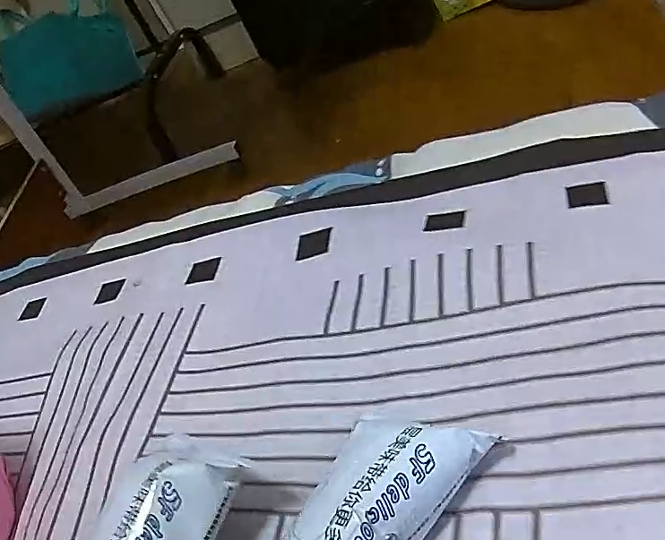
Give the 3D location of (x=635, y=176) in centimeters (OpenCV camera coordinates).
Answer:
(9.9, -3.5, 20.4)

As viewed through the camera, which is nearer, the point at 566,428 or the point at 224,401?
the point at 566,428

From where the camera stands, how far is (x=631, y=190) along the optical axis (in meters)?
0.200

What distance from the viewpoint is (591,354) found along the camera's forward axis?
161 mm

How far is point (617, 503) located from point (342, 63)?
4.562 ft

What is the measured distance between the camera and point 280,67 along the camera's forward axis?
4.661ft

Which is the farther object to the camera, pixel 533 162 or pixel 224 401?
pixel 533 162

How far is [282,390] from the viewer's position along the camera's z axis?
194mm

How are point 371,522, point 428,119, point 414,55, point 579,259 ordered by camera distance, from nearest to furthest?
point 371,522
point 579,259
point 428,119
point 414,55

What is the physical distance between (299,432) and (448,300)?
0.058 metres

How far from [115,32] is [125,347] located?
4.345 ft

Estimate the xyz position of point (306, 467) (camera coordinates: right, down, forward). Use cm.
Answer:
(-0.7, 5.2, 16.9)

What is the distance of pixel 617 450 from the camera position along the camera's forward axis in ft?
0.457

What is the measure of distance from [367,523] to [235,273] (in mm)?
141

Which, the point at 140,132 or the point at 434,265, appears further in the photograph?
the point at 140,132

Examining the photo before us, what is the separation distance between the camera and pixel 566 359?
163 mm

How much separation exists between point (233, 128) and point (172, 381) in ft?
4.007

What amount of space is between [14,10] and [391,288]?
5.184ft

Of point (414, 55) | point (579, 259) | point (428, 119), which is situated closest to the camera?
point (579, 259)

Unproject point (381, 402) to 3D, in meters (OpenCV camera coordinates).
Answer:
(0.013, 0.035, 0.176)

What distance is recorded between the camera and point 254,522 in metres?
0.160

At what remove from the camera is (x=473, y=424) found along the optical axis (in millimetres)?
160

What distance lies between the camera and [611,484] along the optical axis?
13.4 centimetres
